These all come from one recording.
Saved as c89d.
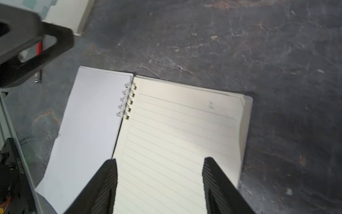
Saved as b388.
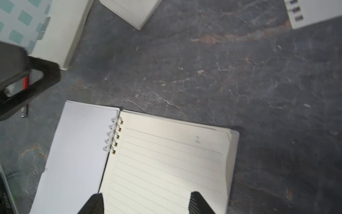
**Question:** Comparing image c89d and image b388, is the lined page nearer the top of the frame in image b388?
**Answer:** no

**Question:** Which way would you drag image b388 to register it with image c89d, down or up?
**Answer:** up

